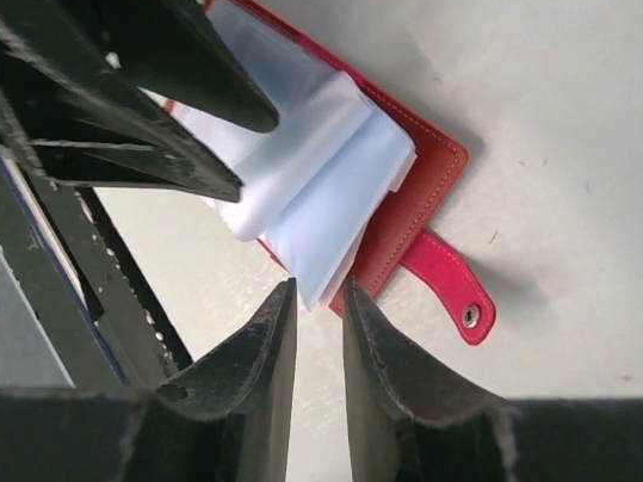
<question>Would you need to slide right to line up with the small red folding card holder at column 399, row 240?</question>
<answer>Yes</answer>
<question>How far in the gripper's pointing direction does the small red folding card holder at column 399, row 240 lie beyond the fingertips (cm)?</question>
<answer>Ignoring sideways offset, the small red folding card holder at column 399, row 240 is ahead of the fingertips along the gripper's axis by 6.3 centimetres.</answer>
